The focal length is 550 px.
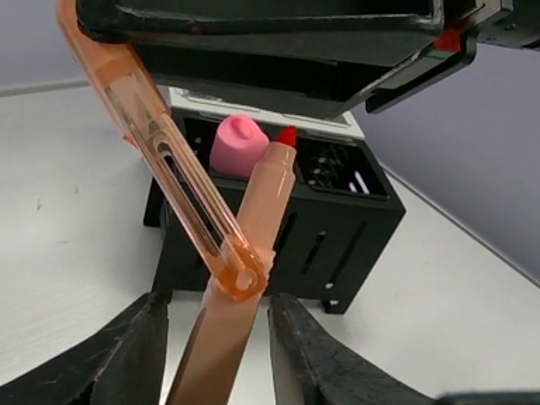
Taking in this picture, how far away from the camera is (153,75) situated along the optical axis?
5.89 inches

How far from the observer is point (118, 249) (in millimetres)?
495

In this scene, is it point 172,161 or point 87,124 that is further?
point 87,124

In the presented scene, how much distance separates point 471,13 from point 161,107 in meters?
0.076

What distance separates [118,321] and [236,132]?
319mm

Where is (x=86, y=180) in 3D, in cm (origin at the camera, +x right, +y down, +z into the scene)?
(-18.9, -2.2, 55.8)

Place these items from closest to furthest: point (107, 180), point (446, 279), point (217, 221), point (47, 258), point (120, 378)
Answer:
point (120, 378), point (217, 221), point (47, 258), point (107, 180), point (446, 279)

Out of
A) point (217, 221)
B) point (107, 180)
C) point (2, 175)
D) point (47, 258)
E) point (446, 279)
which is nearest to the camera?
point (217, 221)

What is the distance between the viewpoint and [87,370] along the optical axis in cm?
8.7

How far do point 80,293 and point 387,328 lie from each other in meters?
0.286

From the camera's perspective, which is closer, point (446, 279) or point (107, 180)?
point (107, 180)

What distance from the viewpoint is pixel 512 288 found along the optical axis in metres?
0.654

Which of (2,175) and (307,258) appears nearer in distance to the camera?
(307,258)

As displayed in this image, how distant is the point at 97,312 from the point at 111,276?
0.044 meters

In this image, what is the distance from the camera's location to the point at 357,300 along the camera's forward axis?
547mm

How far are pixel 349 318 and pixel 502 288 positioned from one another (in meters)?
0.230

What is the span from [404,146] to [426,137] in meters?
0.039

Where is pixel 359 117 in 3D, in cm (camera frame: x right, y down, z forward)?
(13.6, -12.9, 86.7)

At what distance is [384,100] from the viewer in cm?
17.7

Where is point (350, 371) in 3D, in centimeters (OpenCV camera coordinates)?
(1.3, 2.8, 8.9)

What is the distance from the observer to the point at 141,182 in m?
0.588

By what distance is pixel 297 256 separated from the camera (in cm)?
45.8

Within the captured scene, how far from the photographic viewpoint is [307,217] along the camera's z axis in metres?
0.432
